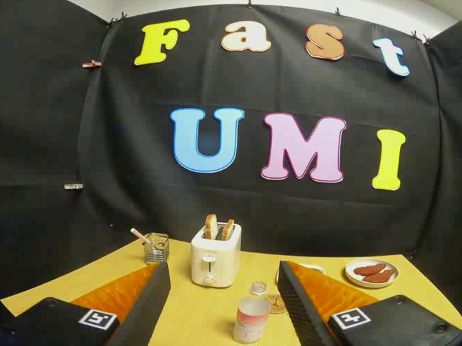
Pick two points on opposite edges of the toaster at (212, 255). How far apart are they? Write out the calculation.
Physical span: about 12.3 cm
Edge pixels: (191, 255), (239, 255)
Span in pixels = 239 - 191 = 48 px
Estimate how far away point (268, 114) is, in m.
0.902
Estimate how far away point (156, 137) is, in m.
0.958
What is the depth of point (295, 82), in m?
0.897
